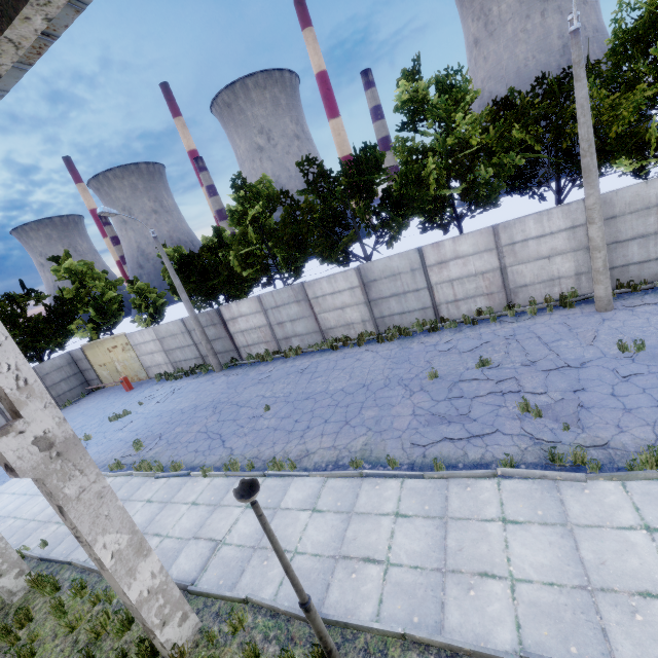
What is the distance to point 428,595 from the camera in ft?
17.2

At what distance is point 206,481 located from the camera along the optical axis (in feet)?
33.3

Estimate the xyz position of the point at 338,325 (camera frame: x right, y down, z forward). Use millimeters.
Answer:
(516, -190, 17391)

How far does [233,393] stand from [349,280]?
7.95m

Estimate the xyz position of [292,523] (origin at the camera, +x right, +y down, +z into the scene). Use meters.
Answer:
(-0.83, 4.45, 7.52)

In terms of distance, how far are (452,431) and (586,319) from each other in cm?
700

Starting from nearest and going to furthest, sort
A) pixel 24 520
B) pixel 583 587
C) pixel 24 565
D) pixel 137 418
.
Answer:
pixel 583 587 < pixel 24 565 < pixel 24 520 < pixel 137 418

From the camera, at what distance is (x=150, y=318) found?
35438 mm

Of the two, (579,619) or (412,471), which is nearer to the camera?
(579,619)

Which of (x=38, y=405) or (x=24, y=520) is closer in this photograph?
(x=38, y=405)

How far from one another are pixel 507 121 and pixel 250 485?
732 inches

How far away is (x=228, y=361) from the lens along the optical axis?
2122 centimetres

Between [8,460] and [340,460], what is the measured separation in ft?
22.3

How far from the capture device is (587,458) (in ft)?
21.5

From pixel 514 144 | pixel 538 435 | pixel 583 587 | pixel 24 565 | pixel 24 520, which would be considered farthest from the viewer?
pixel 514 144

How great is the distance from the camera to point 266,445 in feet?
35.7

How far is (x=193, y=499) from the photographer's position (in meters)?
9.57

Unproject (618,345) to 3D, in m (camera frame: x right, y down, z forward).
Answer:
(8.05, 0.47, 9.15)

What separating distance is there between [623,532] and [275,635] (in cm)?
585

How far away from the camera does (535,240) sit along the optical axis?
1298 centimetres

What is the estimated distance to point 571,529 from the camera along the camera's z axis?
17.8 feet

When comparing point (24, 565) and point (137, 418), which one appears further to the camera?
point (137, 418)

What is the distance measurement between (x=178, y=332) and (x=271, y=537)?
19.9 meters
